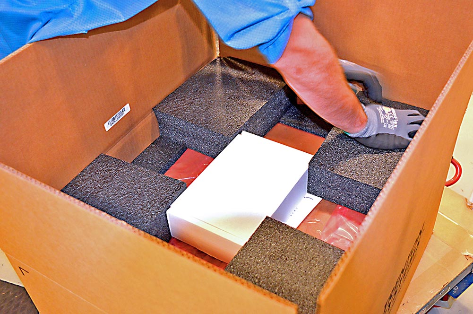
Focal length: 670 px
Question: how long is the white packaging box @ column 242, row 195 actually, not in the image
Report lengths in m. Leave out the unit.
Answer: 0.34

Question: Would you mind estimating how wide the gray work glove @ column 388, row 127 is in m? Leave out the unit.
Answer: 0.09

Question: Order the black foam block @ column 223, row 105 and the white packaging box @ column 242, row 195 by distance to the camera: which is closest?
Answer: white packaging box

Question: Work out how long the black foam block @ column 223, row 105 is. Report lengths in m. Leave out the unit.
Answer: 0.33

Question: The gray work glove @ column 388, row 127 — depth in m? Leave out the unit.
Answer: 1.50

